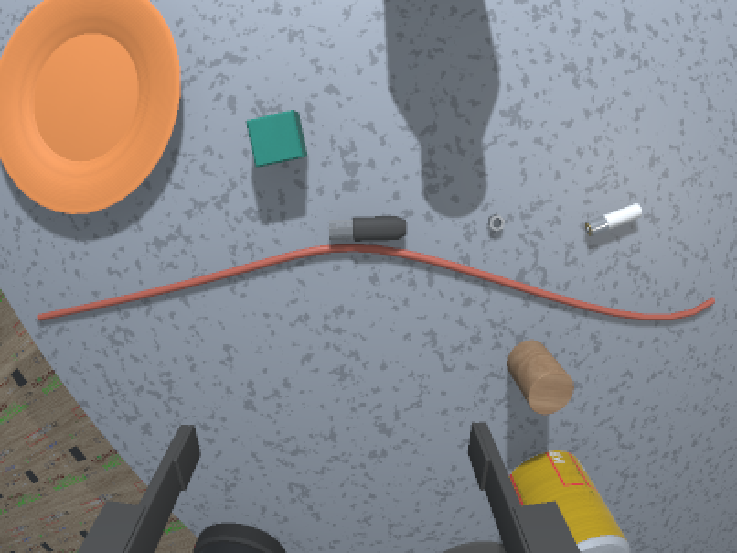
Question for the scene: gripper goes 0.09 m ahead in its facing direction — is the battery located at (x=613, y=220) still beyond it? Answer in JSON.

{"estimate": true}

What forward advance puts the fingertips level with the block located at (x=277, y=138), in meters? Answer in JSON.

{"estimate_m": 0.119}

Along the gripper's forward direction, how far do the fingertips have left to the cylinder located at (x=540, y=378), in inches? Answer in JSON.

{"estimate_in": 3.7}

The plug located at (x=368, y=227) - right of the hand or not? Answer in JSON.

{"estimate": true}

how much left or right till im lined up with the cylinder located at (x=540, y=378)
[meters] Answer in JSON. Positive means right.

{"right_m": 0.127}

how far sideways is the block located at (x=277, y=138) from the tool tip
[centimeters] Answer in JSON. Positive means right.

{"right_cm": -3.5}

